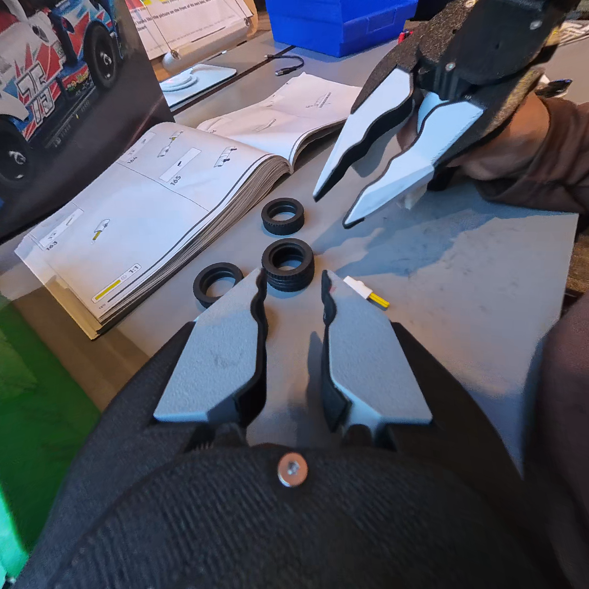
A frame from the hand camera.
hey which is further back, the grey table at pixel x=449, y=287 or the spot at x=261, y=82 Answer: spot at x=261, y=82
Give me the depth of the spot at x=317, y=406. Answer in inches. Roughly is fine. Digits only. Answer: 6
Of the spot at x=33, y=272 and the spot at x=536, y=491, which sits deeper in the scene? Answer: spot at x=33, y=272
